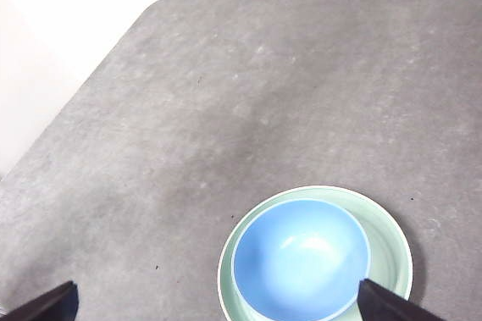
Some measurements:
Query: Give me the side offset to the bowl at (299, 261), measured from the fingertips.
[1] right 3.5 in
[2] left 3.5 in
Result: 1
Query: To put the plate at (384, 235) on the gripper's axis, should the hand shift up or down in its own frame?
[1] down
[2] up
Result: 1
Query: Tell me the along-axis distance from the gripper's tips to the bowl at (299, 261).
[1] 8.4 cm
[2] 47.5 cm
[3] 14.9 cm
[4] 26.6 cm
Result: 4
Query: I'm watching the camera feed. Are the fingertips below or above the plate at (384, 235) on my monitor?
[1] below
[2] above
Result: 1
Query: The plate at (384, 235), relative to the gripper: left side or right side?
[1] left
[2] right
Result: 2
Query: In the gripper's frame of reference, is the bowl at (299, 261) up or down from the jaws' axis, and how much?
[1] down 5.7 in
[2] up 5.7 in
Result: 1
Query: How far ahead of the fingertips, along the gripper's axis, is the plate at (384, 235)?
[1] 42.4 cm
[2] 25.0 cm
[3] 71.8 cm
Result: 2
